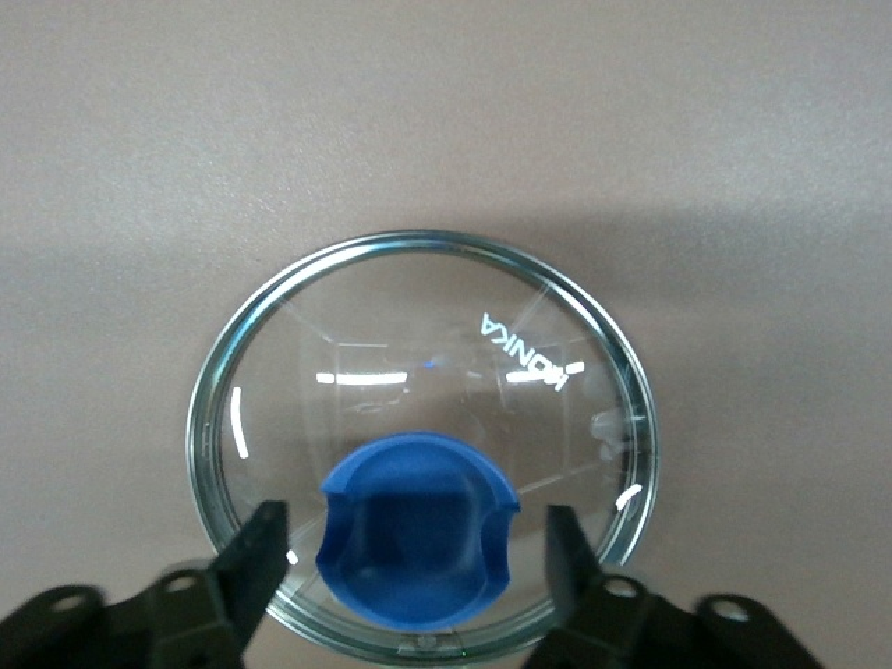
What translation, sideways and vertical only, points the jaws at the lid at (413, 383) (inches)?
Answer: left by 0.1, up by 1.7
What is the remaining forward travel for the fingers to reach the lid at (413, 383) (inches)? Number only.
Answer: 1.4
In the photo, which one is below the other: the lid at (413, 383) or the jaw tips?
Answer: the jaw tips
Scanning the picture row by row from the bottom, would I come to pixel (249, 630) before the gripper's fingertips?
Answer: yes
